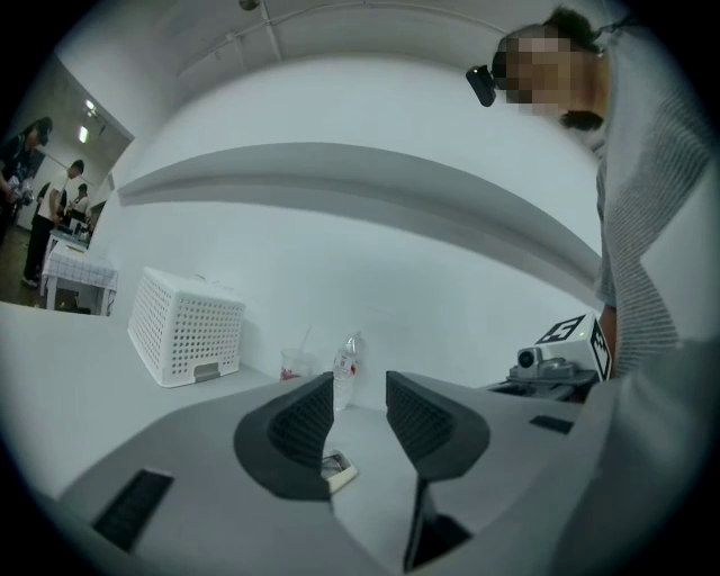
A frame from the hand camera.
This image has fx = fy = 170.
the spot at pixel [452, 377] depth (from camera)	44.5 cm
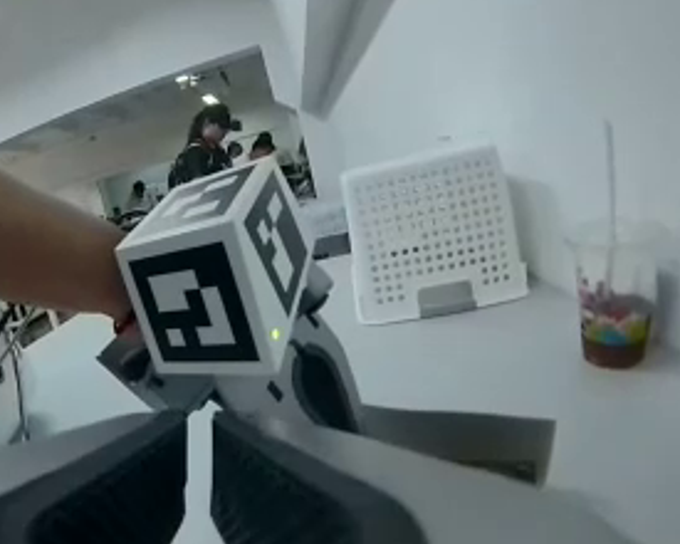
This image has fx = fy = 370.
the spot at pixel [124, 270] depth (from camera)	14.6 cm
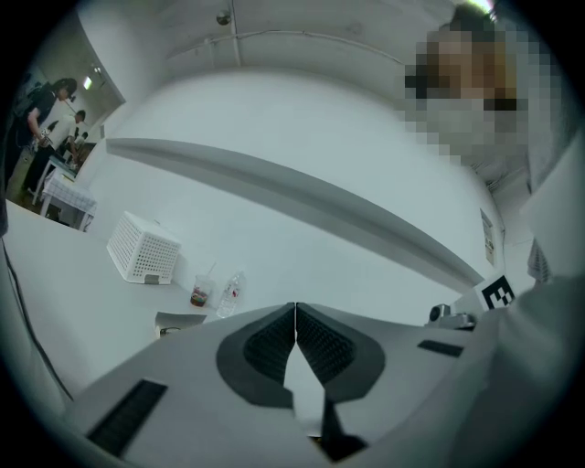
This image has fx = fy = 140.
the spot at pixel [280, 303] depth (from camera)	59.4 cm
